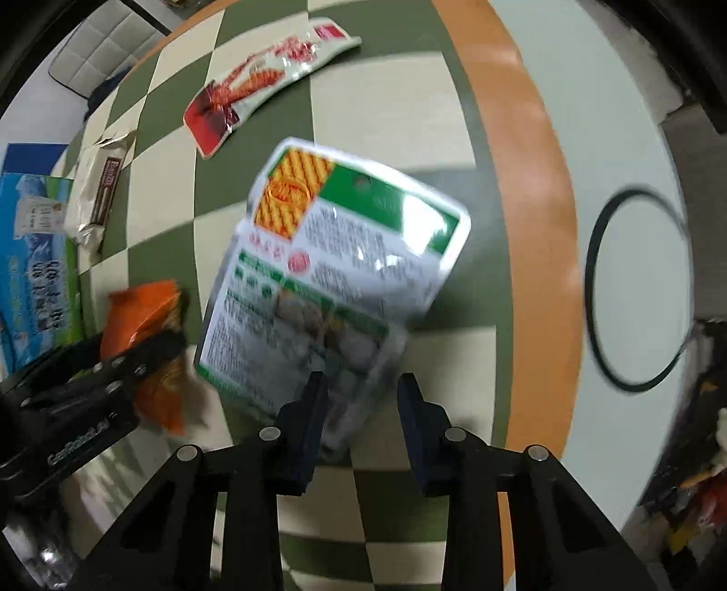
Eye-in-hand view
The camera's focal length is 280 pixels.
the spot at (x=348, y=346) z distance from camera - 13.7 centimetres
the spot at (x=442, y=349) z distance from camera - 13.4 centimetres
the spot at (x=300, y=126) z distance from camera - 13.1 centimetres
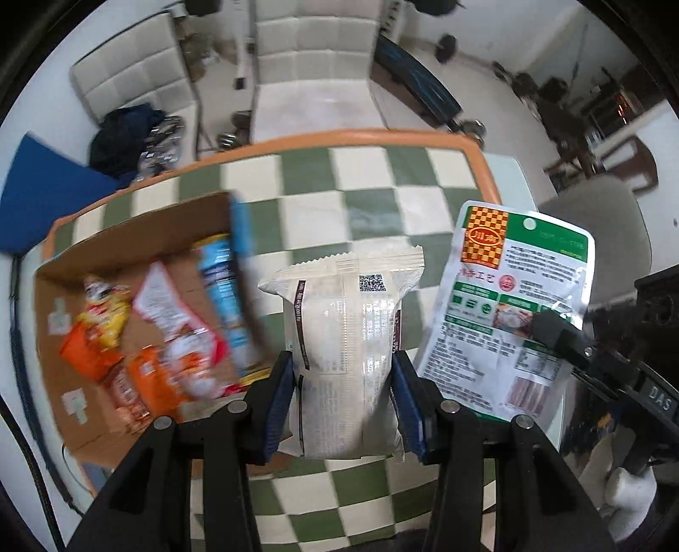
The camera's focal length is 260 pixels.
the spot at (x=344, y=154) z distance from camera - 31.4 centimetres
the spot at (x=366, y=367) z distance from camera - 10.2 centimetres
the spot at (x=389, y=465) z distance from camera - 27.3 centimetres
